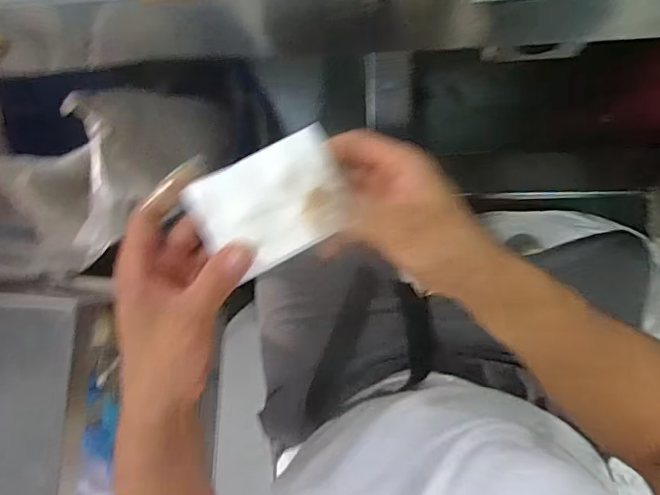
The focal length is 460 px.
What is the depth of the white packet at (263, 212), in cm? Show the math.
Endpoints: (201, 240), (340, 172)
Actual size: about 10.5 cm
Size in pixels = sqrt((340 - 201)^2 + (240 - 172)^2) = 155 px
Depth = focal length * actual size / size in pixels = 460 * 10.5 / 155 = 31.2 cm
